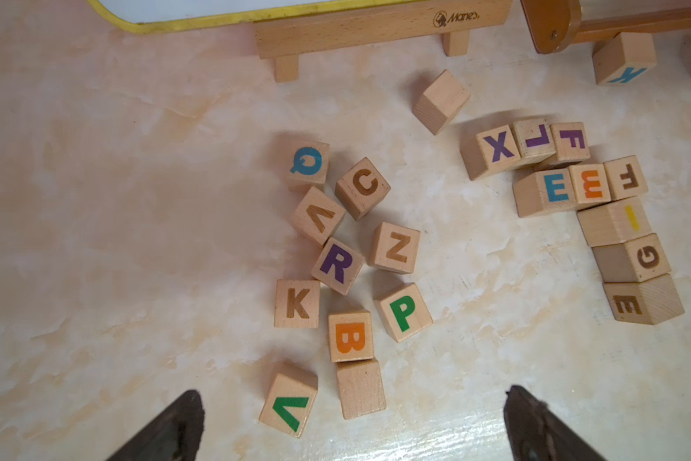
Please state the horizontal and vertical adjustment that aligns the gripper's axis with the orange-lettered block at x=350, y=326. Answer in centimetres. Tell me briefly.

Shift 0.1 cm to the right and 5.6 cm down.

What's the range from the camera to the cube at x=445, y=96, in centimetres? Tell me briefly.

Close to 23.6 cm.

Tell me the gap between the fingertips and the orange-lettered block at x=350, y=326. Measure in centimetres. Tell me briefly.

Around 10.8 cm, I'd say.

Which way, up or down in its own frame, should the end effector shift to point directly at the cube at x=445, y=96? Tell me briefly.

It's up in the gripper's frame.

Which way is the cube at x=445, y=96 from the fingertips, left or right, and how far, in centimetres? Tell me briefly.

It comes to 7.6 cm to the right.

